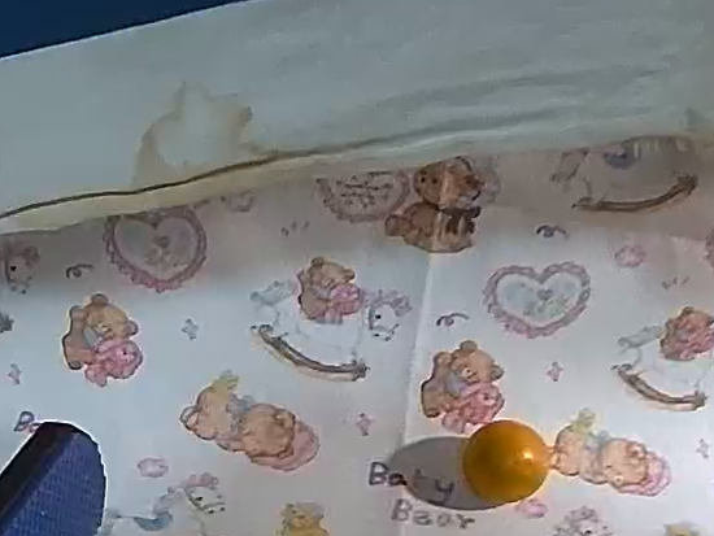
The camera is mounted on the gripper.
Q1. How much jaw opening does the little orange ball seen at <503, 461> require?
A1. Approximately 0.030 m

Q2. how far away is the little orange ball seen at <503, 461> from the camera in this shot
A2. Approximately 0.253 m

